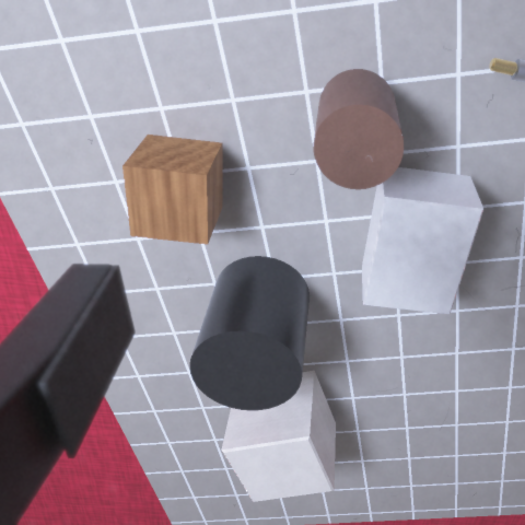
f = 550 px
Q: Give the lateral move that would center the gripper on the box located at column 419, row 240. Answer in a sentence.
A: The lateral offset of the box located at column 419, row 240 from the gripper fingertips is 0.036 m right.
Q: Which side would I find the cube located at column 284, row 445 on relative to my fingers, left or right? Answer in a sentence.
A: To center on the cube located at column 284, row 445, the arm must translate left.
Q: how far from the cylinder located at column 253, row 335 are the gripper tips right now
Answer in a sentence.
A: Measured at the fingertips, my distance to the cylinder located at column 253, row 335 is 0.154 m.
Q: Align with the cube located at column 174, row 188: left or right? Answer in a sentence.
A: Horizontally, the cube located at column 174, row 188 is offset from the gripper to the left.
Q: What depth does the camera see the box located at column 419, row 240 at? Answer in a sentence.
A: The scene depth at the box located at column 419, row 240 is 0.251 m.
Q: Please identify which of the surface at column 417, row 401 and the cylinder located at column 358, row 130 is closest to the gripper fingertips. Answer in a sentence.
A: Between the surface at column 417, row 401 and the cylinder located at column 358, row 130, my fingertips are closest to the cylinder located at column 358, row 130.
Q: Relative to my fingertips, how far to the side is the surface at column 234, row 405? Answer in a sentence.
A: I need to move sideways to line up with the surface at column 234, row 405, and the move is 0.053 m left.
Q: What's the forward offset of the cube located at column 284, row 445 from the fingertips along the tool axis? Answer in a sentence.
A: The fingertips would draw even with the cube located at column 284, row 445 after a forward move of 0.119 m.
